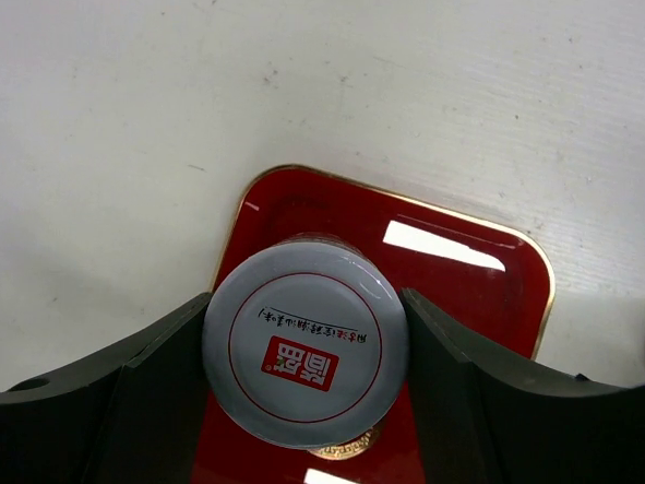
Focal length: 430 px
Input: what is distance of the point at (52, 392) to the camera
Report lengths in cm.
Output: Maybe 6.6 centimetres.
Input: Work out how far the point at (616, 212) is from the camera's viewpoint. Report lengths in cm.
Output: Looks like 23.3 centimetres.
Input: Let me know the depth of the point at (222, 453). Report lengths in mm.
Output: 237 millimetres or so.
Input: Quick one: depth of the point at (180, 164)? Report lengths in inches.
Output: Close to 9.9 inches.
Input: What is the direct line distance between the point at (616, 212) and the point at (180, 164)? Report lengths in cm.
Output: The distance is about 24.6 centimetres.
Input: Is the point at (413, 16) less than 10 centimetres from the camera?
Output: no
